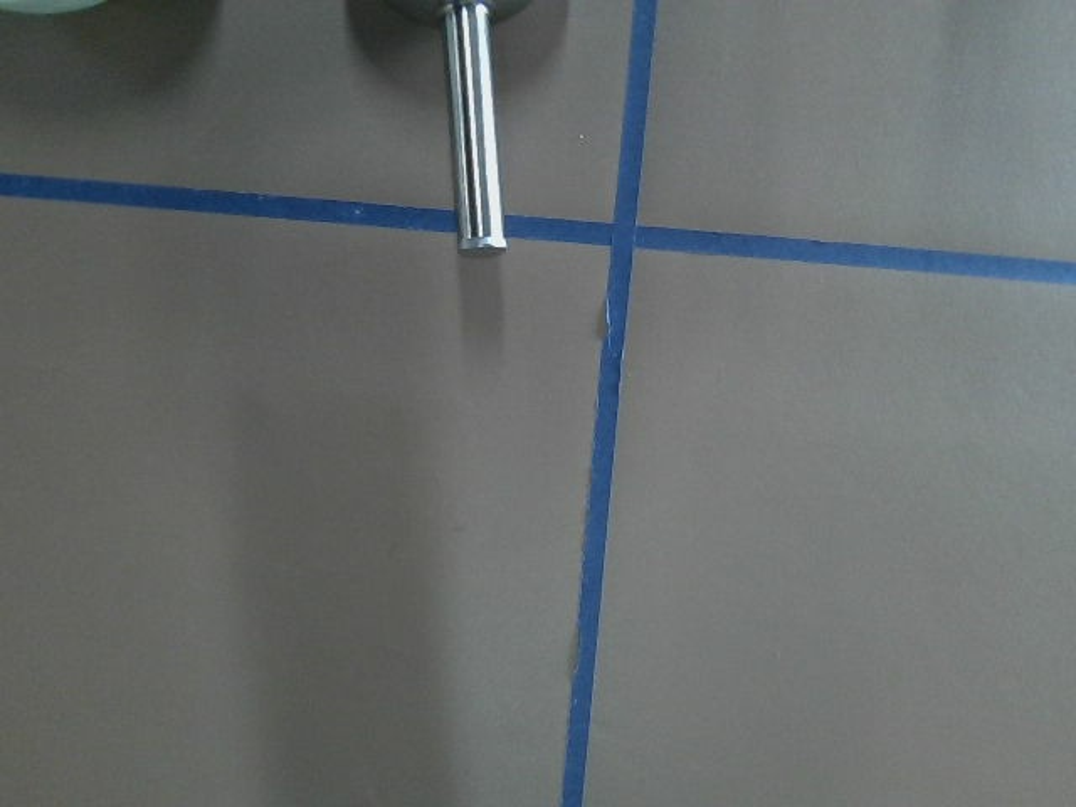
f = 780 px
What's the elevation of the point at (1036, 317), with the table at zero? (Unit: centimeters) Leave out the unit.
0.0

